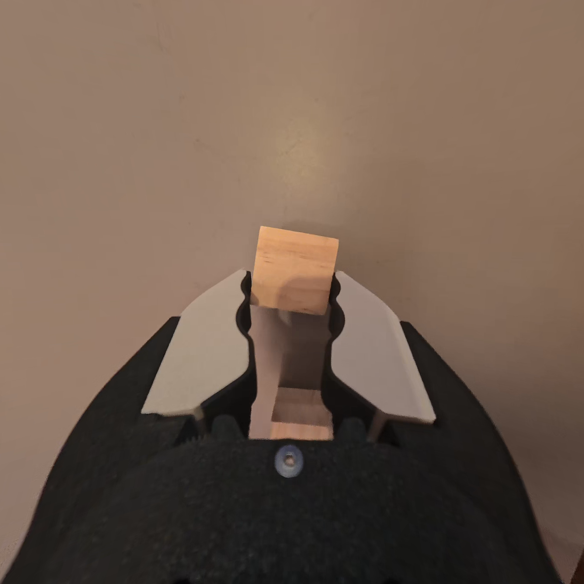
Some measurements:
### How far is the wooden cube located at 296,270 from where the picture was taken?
0.117 m

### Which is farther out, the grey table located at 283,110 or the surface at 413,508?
the grey table located at 283,110

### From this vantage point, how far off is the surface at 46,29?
0.153 m

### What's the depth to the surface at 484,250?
0.163 m

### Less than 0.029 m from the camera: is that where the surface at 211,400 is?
no

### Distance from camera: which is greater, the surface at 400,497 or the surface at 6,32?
the surface at 6,32

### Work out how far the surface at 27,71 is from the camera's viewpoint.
0.159 m

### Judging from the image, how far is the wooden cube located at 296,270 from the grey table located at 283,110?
0.110 m

